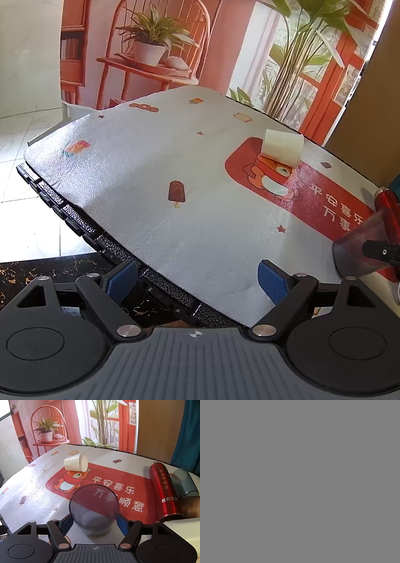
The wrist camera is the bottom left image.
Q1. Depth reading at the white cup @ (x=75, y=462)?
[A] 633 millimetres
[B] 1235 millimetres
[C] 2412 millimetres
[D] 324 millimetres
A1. [D]

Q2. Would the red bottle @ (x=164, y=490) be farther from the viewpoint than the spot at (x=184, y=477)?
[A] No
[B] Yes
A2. [A]

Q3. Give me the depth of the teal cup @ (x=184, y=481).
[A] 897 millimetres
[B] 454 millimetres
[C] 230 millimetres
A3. [C]

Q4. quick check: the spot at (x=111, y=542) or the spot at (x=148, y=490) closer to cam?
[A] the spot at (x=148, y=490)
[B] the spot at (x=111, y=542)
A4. [B]

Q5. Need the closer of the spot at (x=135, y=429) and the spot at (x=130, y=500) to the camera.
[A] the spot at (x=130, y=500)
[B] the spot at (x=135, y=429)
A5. [A]

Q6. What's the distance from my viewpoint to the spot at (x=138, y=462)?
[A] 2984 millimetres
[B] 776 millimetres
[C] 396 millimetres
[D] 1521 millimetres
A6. [C]

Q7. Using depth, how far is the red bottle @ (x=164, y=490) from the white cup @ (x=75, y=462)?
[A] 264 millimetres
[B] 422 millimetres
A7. [A]

